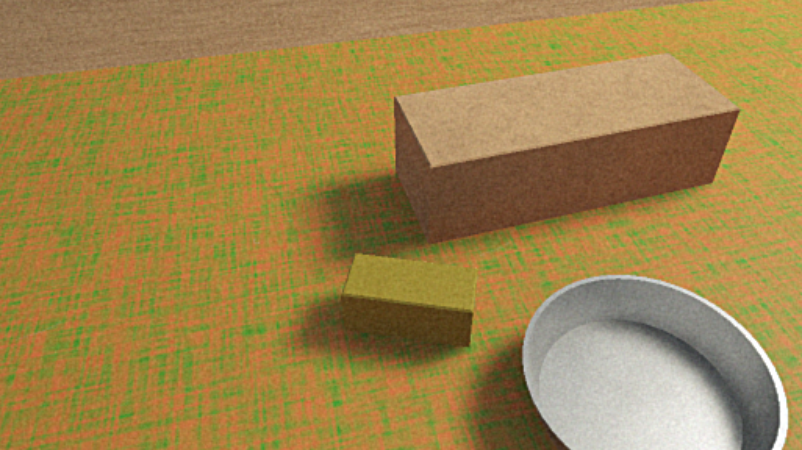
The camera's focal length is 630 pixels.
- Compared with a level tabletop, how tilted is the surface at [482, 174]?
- 90 deg
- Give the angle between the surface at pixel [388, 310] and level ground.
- 89 deg
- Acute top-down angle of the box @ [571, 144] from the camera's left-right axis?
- 16 deg
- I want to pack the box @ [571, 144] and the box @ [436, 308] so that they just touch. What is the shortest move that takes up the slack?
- 0.03 meters
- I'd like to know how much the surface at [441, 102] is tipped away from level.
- 0 deg
